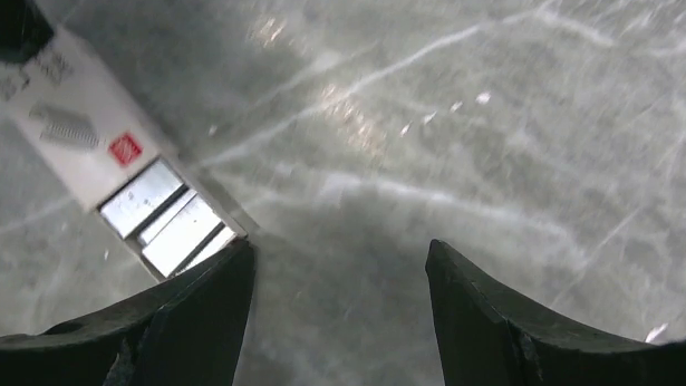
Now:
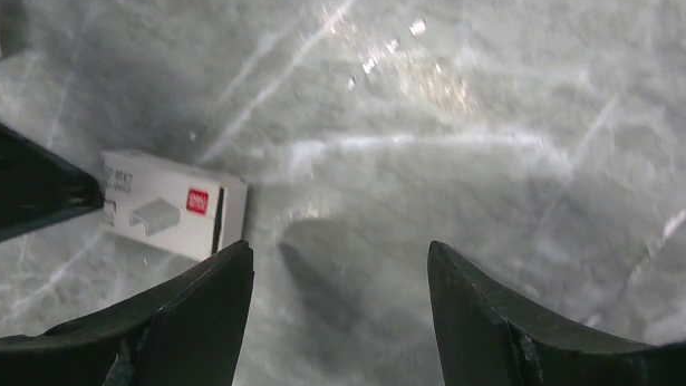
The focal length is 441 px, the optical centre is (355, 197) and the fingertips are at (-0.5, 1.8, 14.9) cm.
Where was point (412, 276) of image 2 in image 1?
[419, 335]
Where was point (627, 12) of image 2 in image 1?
[657, 145]
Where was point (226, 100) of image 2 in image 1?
[265, 105]
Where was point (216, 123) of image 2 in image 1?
[246, 125]
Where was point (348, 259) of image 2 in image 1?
[356, 303]
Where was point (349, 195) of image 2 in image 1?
[373, 239]
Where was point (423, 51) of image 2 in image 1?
[482, 121]
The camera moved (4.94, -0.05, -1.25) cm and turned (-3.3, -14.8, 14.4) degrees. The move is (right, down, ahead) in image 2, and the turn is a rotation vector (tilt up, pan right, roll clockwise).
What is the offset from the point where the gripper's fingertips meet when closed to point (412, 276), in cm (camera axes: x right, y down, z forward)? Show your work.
Same point in image 1: (419, 335)
Lens distortion: small
With the camera's turn undone = (419, 335) rotated by (3.3, 14.8, -14.4) degrees = (572, 282)
Disparity in x = 572 - 412 = 160 px
Pixels from centre = 572 - 355 = 217 px
Depth = (focal length × move right - pixels from centre × move ahead) / disparity = (441 × 4.94 - 217 × (-1.25)) / 160 = (2178.54 - (-271.25)) / 160 = 2449.79 / 160 = 15.3 cm
Right of the camera = (x - centre x) × depth / focal length = (412 - 355) × 15.3 / 441 = 2.0 cm
Down from the camera = (y - centre y) × depth / focal length = (276 - 197) × 15.3 / 441 = 2.7 cm
Offset = (right, down, depth) - fingertips = (2.0, 2.7, 15.3) - (-0.5, 1.8, 14.9) = (2.5, 0.9, 0.4) cm
Between the fingers? maybe
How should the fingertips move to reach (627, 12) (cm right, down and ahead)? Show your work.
Same point in image 1: (657, 145)
Lens distortion: small
With the camera's turn undone = (657, 145) rotated by (3.3, 14.8, -14.4) degrees = (836, -9)
Disparity in x = 836 - 627 = 209 px
Pixels from centre = 836 - 355 = 481 px
Depth = (focal length × move right - pixels from centre × move ahead) / disparity = (441 × 4.94 - 481 × (-1.25)) / 209 = (2178.54 - (-601.25)) / 209 = 2779.79 / 209 = 13.3 cm
Right of the camera = (x - centre x) × depth / focal length = (627 - 355) × 13.3 / 441 = 8.2 cm
Down from the camera = (y - centre y) × depth / focal length = (12 - 197) × 13.3 / 441 = -5.6 cm
Offset = (right, down, depth) - fingertips = (8.2, -5.6, 13.3) - (-0.5, 1.8, 14.9) = (8.7, -7.4, -1.6) cm
Between the fingers? no
